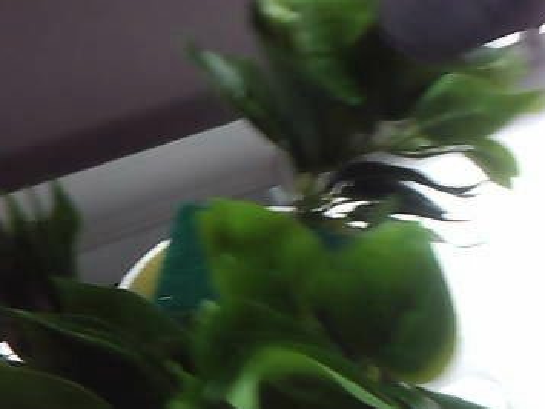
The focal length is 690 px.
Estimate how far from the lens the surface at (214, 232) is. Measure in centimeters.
About 22.7 centimeters.
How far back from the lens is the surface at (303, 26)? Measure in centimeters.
About 32.2 centimeters.
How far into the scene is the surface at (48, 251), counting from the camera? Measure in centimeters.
About 30.2 centimeters.
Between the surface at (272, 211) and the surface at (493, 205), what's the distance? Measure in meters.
About 0.387 meters.
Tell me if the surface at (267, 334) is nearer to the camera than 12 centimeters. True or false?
False.
